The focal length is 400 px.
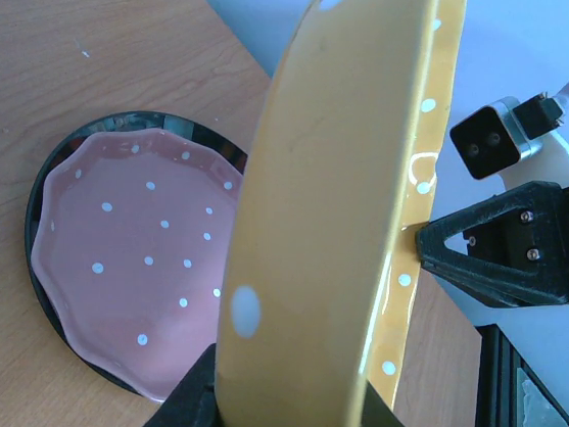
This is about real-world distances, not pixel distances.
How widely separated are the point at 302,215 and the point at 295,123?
1.4cm

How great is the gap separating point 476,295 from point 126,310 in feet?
0.673

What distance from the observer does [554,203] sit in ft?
0.723

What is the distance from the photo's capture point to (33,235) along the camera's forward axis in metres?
0.219

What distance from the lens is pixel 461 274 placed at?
0.215 meters

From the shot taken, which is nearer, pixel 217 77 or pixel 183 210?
pixel 183 210

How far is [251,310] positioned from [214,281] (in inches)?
9.15

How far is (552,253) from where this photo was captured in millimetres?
213

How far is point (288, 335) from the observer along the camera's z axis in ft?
0.198

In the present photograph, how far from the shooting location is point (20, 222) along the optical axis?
244mm

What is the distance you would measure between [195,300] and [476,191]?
0.419m

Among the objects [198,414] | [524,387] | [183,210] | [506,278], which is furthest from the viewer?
[524,387]

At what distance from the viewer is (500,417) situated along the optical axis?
1.702ft

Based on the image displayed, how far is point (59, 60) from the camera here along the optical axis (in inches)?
12.31

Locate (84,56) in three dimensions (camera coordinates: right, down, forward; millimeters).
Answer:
(-169, -132, 330)

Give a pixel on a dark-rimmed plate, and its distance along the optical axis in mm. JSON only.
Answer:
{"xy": [37, 195], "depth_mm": 227}

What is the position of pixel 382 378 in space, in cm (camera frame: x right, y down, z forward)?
(4.4, 7.4, 17.9)

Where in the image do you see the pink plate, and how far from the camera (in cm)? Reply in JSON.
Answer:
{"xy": [139, 272], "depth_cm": 24.9}

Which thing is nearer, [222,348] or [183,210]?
[222,348]
